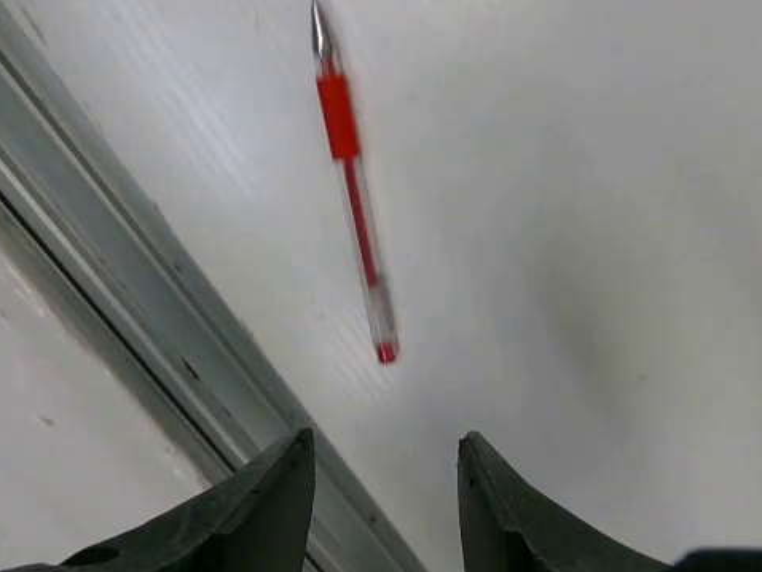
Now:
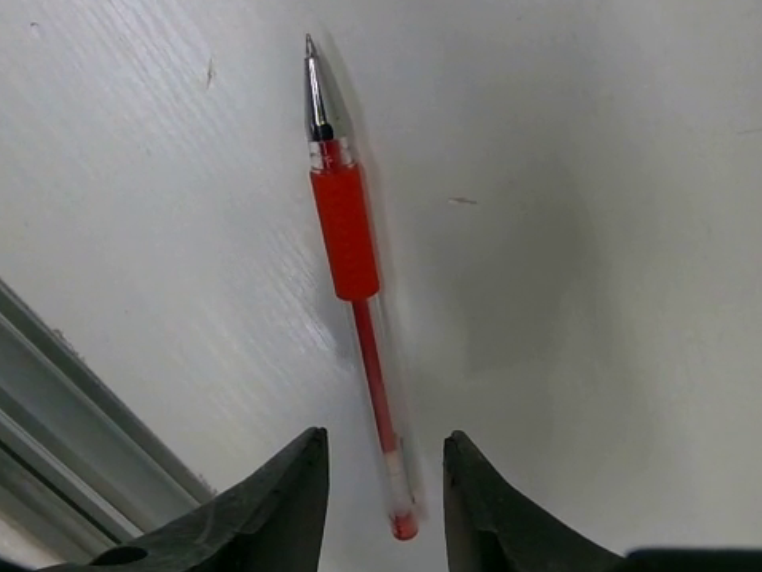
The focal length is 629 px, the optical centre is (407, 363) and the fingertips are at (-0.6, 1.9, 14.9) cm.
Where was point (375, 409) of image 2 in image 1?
[360, 244]
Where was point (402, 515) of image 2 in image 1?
[384, 343]
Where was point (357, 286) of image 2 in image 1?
[345, 146]
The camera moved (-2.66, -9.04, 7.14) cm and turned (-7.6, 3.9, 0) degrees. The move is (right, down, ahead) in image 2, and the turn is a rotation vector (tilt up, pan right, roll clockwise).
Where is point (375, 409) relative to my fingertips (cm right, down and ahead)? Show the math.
Match in image 1: (360, 244)
Lens distortion: small
Without the rotation = (360, 244) rotated by (7.6, -3.9, 0) degrees = (314, 154)
Parallax in y = 154 - 409 = -255 px
Pixels from centre = 154 - 363 = -209 px
Depth = (focal length · move down - pixels from centre · move ahead) / parallax = (629 · (-9.04) - (-209) · 7.14) / (-255) = (-5686.16 - (-1492.26)) / (-255) = -4193.9 / (-255) = 16.4 cm
Right of the camera = (x - centre x) · depth / focal length = (375 - 407) · 16.4 / 629 = -0.8 cm
Down from the camera = (y - centre y) · depth / focal length = (409 - 363) · 16.4 / 629 = 1.2 cm
From the fingertips = (right, down, depth) - fingertips = (-0.8, 1.2, 16.4) - (-0.6, 1.9, 14.9) = (-0.2, -0.7, 1.5) cm
If I closed now, would that point be between the fingertips? no
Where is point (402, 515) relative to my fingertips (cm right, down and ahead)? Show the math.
Match in image 1: (384, 343)
Lens distortion: small
Without the rotation = (384, 343) rotated by (7.6, -3.9, 0) degrees = (340, 258)
Parallax in y = 258 - 515 = -257 px
Pixels from centre = 258 - 363 = -105 px
Depth = (focal length · move down - pixels from centre · move ahead) / parallax = (629 · (-9.04) - (-105) · 7.14) / (-257) = (-5686.16 - (-749.7)) / (-257) = -4936.46 / (-257) = 19.2 cm
Right of the camera = (x - centre x) · depth / focal length = (402 - 407) · 19.2 / 629 = -0.2 cm
Down from the camera = (y - centre y) · depth / focal length = (515 - 363) · 19.2 / 629 = 4.6 cm
From the fingertips = (right, down, depth) - fingertips = (-0.2, 4.6, 19.2) - (-0.6, 1.9, 14.9) = (0.4, 2.7, 4.3) cm
If I closed now, would that point be between the fingertips? no
